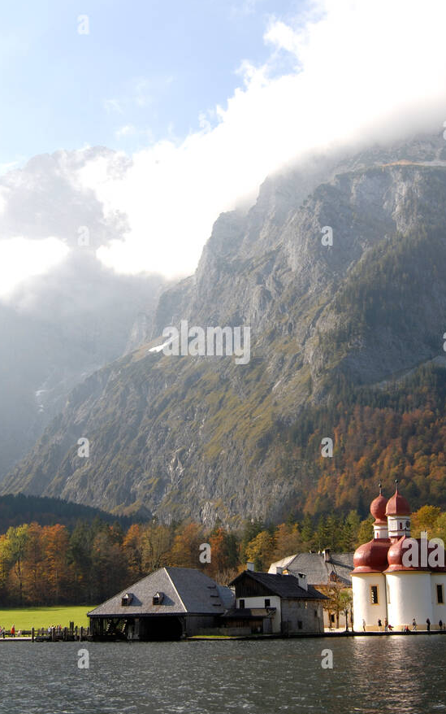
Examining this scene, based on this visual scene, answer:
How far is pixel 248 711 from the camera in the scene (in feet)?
124

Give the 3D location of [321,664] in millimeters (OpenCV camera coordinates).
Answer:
(7377, 23213, 64383)

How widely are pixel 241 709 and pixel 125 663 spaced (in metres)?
34.8

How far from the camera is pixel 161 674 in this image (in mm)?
59247

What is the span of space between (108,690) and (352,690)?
547 inches

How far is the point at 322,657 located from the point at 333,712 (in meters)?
36.3

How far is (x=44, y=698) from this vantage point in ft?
150

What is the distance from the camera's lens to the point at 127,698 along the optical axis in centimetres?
4521

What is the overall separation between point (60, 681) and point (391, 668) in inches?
893

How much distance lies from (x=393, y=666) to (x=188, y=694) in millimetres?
21722

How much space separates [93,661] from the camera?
244 ft

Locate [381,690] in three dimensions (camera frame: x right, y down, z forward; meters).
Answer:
(8.41, 17.80, 45.55)

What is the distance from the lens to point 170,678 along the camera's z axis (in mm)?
55791

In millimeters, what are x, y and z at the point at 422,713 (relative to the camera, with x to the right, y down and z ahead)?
(8538, 15354, 36805)

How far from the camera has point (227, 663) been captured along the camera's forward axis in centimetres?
6753

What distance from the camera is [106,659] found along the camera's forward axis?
76.5 meters

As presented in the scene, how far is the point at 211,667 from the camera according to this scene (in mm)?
64526
